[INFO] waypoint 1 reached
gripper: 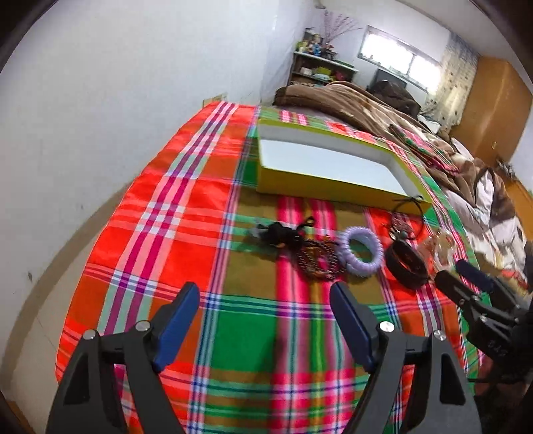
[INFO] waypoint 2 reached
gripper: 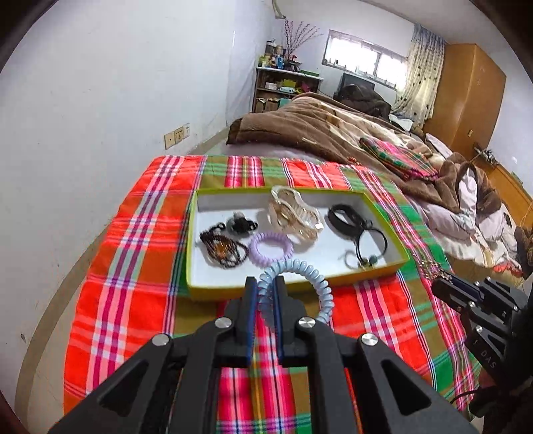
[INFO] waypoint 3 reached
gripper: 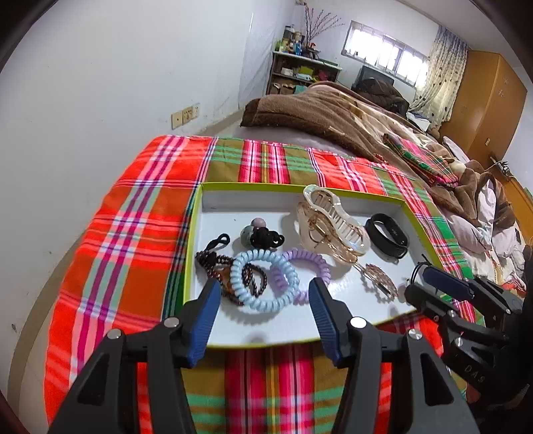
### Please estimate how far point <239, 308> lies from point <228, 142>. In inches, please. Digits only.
9.8

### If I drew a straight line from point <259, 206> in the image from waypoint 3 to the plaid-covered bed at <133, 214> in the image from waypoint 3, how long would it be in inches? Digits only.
5.6

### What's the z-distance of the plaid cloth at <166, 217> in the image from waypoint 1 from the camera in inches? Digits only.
7.2

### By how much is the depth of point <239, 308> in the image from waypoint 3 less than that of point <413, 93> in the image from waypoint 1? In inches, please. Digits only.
55.9

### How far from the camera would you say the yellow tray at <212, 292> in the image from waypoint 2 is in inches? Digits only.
7.0

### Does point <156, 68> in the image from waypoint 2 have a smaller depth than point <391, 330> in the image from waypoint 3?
No.

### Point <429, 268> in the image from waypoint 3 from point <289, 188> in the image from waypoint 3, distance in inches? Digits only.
6.7

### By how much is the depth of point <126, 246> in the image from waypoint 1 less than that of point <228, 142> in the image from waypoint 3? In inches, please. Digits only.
5.7

